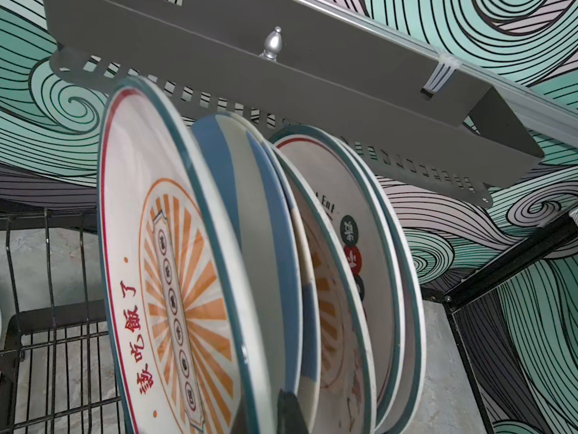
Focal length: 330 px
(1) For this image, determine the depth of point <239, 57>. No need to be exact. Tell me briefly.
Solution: Point <239, 57> sits about 21 cm away.
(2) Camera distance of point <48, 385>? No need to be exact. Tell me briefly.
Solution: That's 36 cm.
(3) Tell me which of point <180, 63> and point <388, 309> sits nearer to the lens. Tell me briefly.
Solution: Going with point <388, 309>.
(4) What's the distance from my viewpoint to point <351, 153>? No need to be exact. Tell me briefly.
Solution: Maybe 17 cm.
